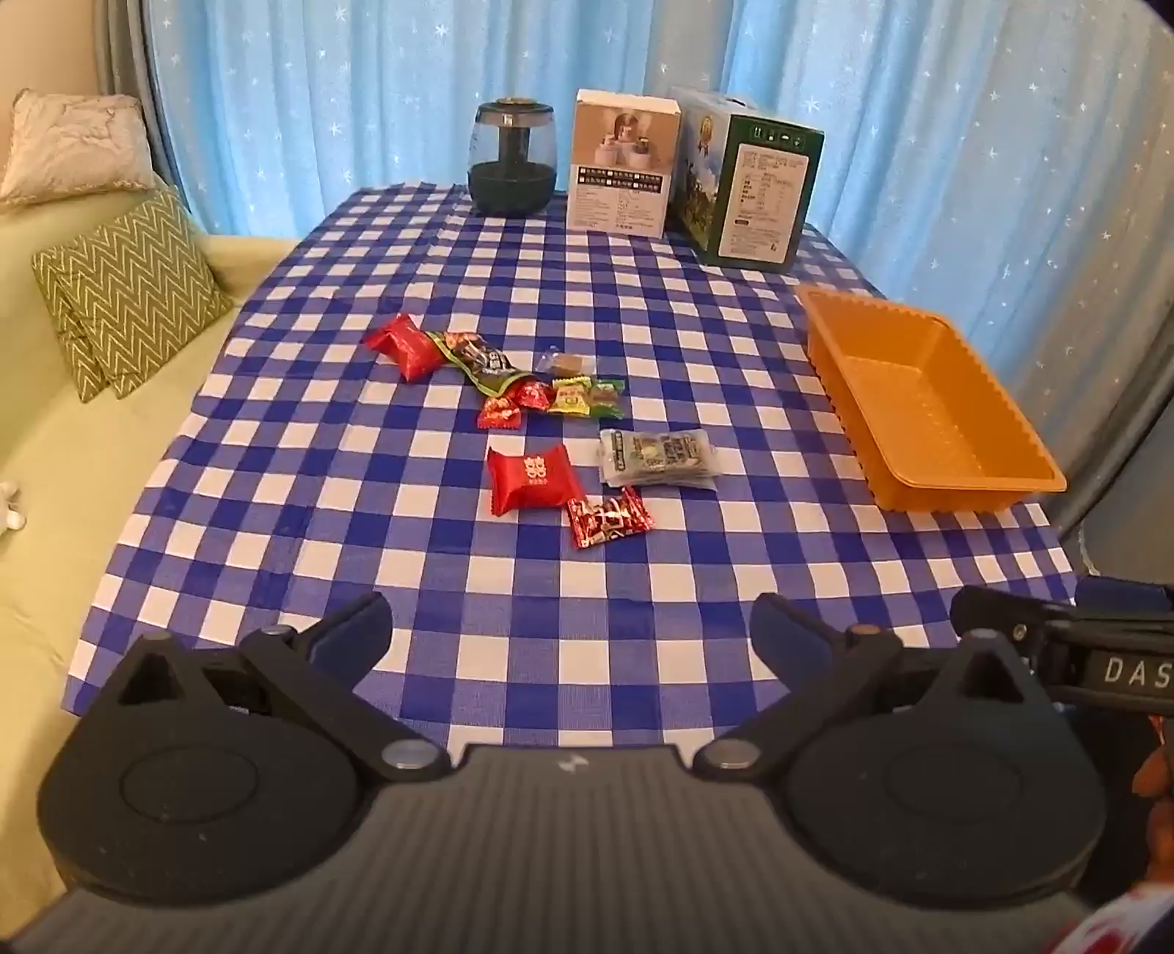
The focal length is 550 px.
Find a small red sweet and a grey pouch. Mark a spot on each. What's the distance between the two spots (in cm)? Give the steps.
Small red sweet: at (610, 518), depth ≈ 34.8 cm
Grey pouch: at (659, 459), depth ≈ 37.8 cm
Difference in the image plane ≈ 5.2 cm
Depth difference = 37.8 - 34.8 = 3.0 cm
Total distance = √(difference in the image plane² + depth difference²) = √(5.2² + 3.0²) = 6.0 cm
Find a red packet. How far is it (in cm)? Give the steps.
Location: (533, 479)
Opposite edges: (532, 453), (538, 509)
Apparent span = √((538 - 532)² + (509 - 453)²) = 56 px
Physical span ≈ 3.7 cm
Depth = focal length · physical span / apparent span = 550 · 3.7 / 56 = 36.3 cm
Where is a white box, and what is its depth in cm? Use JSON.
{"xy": [624, 166], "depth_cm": 63.3}
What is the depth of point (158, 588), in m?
0.29
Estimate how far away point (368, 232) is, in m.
0.66
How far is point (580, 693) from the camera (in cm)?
28.0
